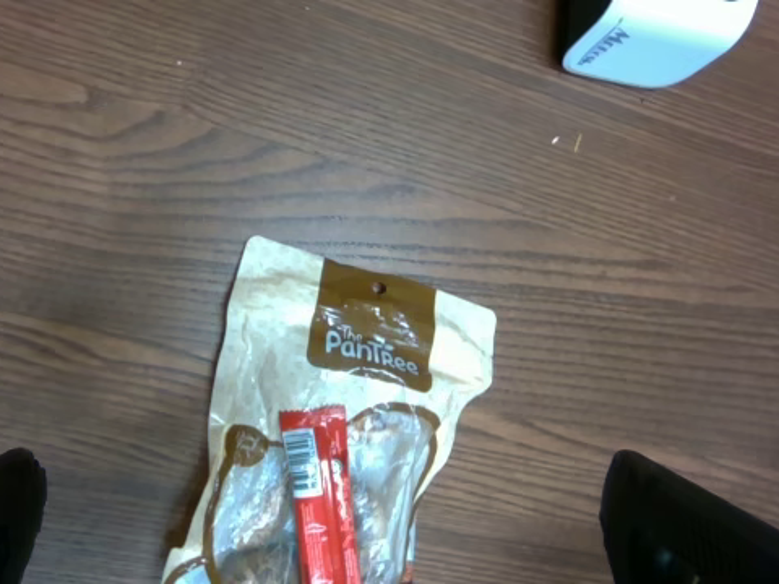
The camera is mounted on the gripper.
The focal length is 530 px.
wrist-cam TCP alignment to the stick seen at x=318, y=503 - right by 0 cm / down by 13 cm
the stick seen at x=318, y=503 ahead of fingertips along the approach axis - 12 cm
